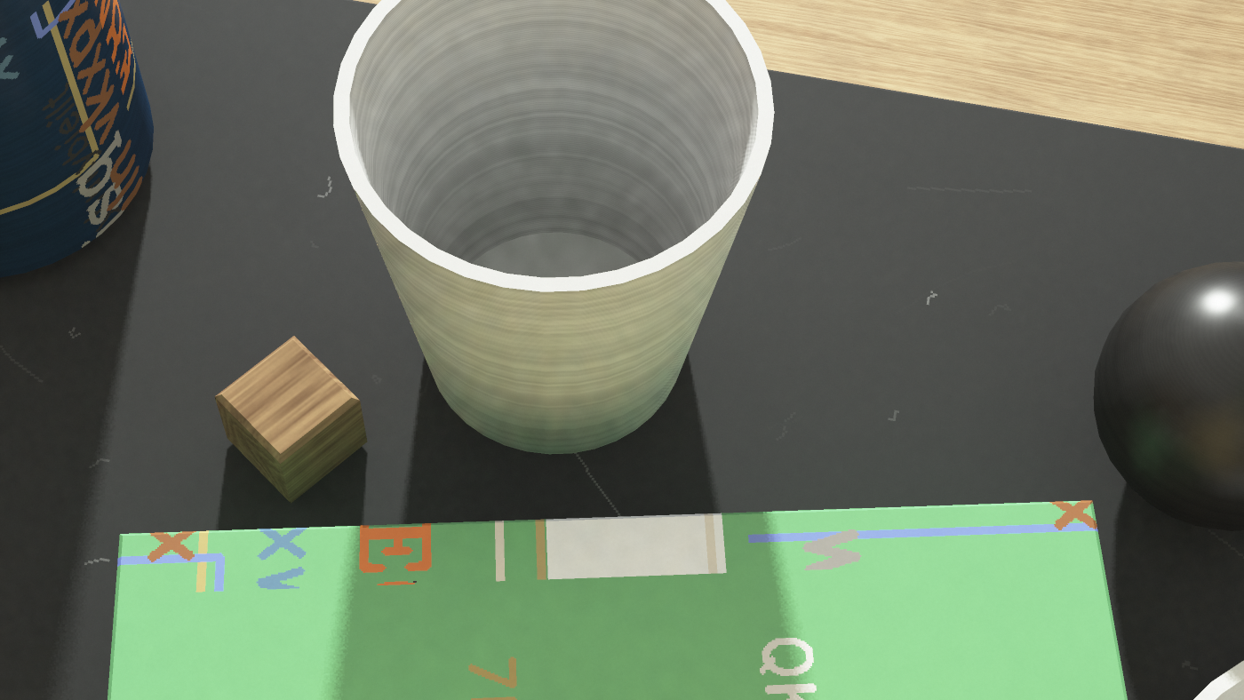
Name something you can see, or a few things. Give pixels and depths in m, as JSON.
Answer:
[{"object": "cup", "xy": [554, 193], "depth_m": 0.476}]

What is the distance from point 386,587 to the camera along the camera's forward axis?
40.8cm

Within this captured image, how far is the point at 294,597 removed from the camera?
40.7 centimetres

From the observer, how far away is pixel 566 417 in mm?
441

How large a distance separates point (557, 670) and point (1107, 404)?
0.129m

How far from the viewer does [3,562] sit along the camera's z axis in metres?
0.447

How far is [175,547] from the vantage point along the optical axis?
16.19 inches

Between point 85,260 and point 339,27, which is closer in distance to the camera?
point 85,260

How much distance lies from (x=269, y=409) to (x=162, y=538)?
0.138 feet

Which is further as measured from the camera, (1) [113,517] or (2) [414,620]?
(1) [113,517]

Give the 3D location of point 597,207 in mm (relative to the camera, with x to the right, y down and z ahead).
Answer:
(-6, -33, 478)

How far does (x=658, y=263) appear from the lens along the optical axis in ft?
1.251

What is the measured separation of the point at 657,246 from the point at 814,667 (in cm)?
11.4

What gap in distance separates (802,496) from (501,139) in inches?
4.03

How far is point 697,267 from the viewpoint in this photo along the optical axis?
1.293 feet

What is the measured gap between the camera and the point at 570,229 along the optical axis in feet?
1.594

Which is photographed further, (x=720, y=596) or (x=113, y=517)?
(x=113, y=517)

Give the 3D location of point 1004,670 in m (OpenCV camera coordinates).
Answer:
(0.074, 0.062, 0.403)
